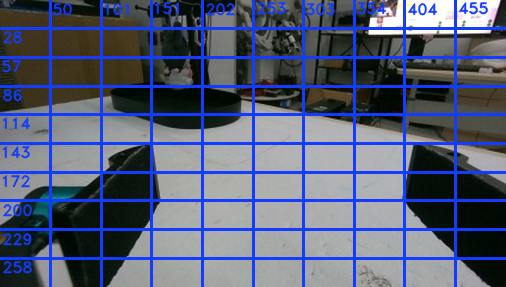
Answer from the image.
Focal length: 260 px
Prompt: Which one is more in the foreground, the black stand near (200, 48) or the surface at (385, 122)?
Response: the black stand near (200, 48)

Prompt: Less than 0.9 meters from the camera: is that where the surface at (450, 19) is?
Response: nope

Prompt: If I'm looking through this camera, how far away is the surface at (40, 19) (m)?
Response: about 1.33 meters

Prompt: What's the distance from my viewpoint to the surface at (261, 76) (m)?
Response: about 2.98 meters

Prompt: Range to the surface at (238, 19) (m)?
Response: about 2.58 meters

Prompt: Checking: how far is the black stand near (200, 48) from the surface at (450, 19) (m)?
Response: about 1.45 meters

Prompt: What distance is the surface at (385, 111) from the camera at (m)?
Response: about 2.63 meters

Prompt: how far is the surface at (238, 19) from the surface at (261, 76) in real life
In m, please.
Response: about 0.66 meters

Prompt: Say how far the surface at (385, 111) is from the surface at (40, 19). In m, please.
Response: about 2.78 meters

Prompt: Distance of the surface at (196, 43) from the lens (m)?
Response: about 0.51 meters

